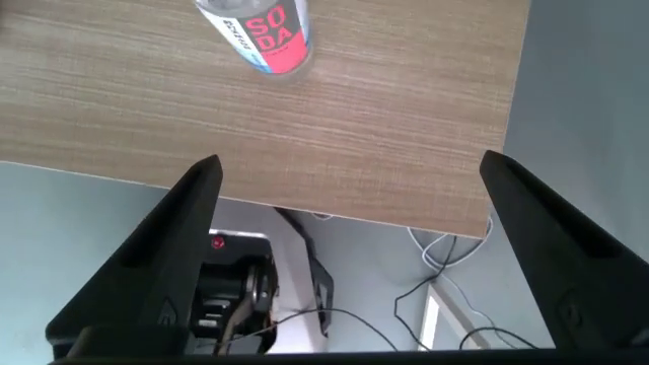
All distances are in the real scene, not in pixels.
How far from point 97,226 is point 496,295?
1249 millimetres

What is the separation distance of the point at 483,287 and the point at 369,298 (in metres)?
0.360

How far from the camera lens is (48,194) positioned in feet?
3.268

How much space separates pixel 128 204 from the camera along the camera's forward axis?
0.989 metres

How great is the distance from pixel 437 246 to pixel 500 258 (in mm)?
203

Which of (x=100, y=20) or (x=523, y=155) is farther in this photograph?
(x=523, y=155)

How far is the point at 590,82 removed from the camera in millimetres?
996

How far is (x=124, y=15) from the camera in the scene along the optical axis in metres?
0.298

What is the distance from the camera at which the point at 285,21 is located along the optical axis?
170mm

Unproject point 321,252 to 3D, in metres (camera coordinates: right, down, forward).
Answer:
(-0.007, 0.222, 1.056)

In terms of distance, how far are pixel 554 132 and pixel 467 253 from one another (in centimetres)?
45.7

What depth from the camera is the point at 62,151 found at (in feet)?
1.005

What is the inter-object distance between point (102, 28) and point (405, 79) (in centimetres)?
27.9

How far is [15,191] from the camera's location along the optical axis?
39.27 inches

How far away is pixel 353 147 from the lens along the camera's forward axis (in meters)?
0.299

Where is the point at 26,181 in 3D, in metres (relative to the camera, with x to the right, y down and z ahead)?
(-0.906, -0.006, 0.997)

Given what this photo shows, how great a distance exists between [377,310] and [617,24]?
1133mm

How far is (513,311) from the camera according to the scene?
1.042m

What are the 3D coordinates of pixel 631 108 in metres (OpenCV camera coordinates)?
(0.932, -0.228, 0.997)

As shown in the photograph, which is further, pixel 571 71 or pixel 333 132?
pixel 571 71

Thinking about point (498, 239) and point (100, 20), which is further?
point (498, 239)
